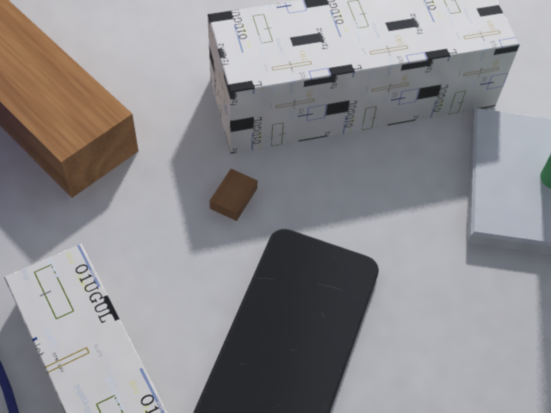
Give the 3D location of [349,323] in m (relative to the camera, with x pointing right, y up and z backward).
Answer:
(0.047, -0.074, -0.561)

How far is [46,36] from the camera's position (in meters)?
0.630

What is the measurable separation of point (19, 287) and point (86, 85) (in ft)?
0.501

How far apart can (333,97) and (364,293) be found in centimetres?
13.8

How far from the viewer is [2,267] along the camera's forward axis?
582mm

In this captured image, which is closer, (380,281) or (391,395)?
(391,395)

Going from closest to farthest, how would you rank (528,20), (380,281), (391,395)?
(391,395), (380,281), (528,20)

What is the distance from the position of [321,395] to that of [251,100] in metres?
0.198

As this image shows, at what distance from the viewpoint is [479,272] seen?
1.945ft

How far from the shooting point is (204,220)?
1.989ft

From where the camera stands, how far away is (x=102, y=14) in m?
0.702

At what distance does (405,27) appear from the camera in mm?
613

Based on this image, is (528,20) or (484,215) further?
(528,20)

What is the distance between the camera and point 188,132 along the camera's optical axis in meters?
0.645

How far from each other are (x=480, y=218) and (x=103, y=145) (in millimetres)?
260

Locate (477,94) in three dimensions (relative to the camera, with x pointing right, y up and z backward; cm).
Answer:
(14.9, 8.3, -64.8)

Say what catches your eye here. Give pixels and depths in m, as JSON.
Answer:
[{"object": "block", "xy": [233, 194], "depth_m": 0.605}, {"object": "box", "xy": [353, 65], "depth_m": 0.592}]

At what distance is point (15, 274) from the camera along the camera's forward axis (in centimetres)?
53.9
